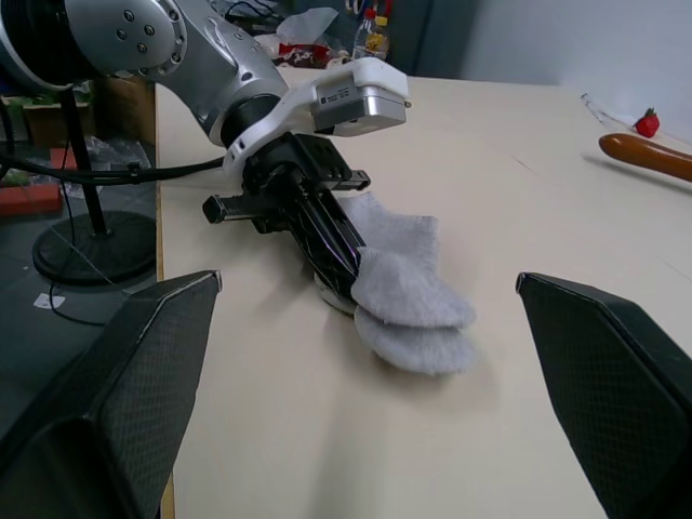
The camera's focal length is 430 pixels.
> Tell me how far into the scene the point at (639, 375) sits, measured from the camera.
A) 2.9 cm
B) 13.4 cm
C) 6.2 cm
C
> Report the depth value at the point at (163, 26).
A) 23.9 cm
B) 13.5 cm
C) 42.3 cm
A
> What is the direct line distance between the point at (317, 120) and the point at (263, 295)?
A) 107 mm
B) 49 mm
A
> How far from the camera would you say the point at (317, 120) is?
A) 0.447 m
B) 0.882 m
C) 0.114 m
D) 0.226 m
D
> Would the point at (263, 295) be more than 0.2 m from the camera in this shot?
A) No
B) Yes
B
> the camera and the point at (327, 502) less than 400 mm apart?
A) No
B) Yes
B
